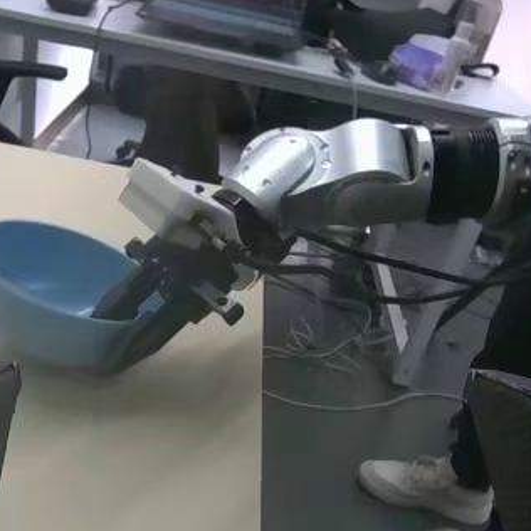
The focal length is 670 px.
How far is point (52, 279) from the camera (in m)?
0.464
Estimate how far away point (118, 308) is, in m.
0.402
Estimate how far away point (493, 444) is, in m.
0.097
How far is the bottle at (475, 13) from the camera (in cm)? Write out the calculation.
Real span ~ 10.8 cm
Edges: (456, 7), (497, 21)
Apparent span = sqrt((497 - 456)**2 + (21 - 7)**2) = 43 px
Distance = focal length * real span / apparent span = 670 * 10.8 / 43 = 168.3 cm
